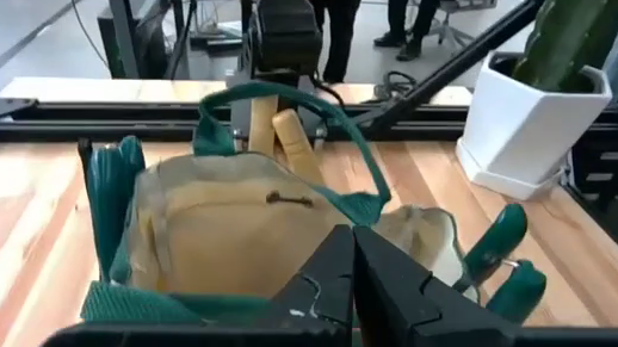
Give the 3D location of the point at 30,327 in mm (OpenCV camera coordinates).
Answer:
(-216, 120, 298)

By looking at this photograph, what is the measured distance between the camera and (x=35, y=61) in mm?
2607

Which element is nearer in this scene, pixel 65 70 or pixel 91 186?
pixel 91 186

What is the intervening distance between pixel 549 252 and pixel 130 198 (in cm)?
40.9

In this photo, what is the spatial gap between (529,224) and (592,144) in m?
0.281

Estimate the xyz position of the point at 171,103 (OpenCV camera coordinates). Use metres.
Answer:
(-0.197, -0.101, 0.559)

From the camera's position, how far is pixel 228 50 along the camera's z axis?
8.457 ft

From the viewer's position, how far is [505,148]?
443mm

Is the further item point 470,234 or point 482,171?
point 482,171

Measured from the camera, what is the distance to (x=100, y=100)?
22.67 inches

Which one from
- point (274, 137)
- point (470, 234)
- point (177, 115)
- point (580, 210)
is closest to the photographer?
point (274, 137)

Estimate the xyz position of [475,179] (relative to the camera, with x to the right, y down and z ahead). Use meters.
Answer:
(0.212, 0.008, 0.486)

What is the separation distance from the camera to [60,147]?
0.486 m

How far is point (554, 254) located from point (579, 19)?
0.791 ft

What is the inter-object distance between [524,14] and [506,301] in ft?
1.396

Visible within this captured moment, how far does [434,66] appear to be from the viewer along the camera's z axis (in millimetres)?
3039

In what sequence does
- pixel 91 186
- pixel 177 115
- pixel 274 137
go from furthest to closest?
pixel 177 115
pixel 274 137
pixel 91 186

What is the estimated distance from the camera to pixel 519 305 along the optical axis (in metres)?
0.161

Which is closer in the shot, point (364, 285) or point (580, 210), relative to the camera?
point (364, 285)

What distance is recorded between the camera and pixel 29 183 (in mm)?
429

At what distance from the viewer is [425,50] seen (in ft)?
10.893

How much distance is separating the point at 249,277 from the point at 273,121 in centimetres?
10.4

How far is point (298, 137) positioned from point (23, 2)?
14.296 ft
